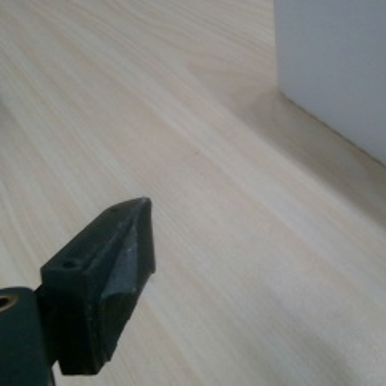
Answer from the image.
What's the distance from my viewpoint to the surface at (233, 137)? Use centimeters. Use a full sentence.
The surface at (233, 137) appears at a camera distance of 23.4 cm.
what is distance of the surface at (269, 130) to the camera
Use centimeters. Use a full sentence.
From where the picture was taken, the surface at (269, 130) is about 23.1 cm away.
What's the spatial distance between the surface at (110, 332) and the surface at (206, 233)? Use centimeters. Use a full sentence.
Measured in 3D, the distance from the surface at (110, 332) to the surface at (206, 233) is 12.0 cm.
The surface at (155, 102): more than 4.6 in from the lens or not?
Yep.
